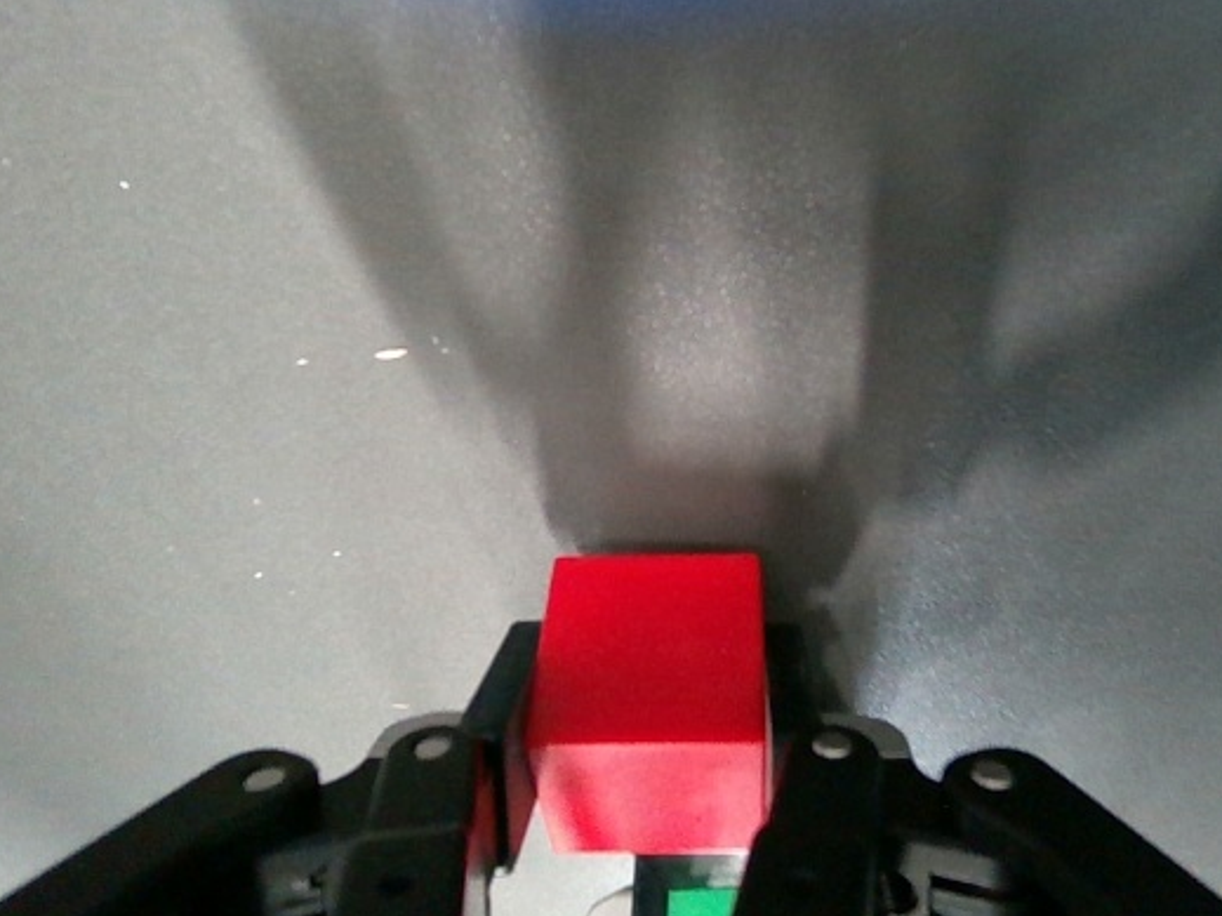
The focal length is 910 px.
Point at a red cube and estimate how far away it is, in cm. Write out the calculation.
Position in the image: (653, 698)
Opposite edges: (648, 554), (648, 855)
Size in pixels = 855 − 554 = 301 px
Physical size ≈ 4.7 cm
Distance = focal length × physical size / size in pixels = 910 × 4.7 / 301 = 14.2 cm
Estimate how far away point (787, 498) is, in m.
0.150
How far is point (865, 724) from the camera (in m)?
0.133
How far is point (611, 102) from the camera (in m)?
0.106
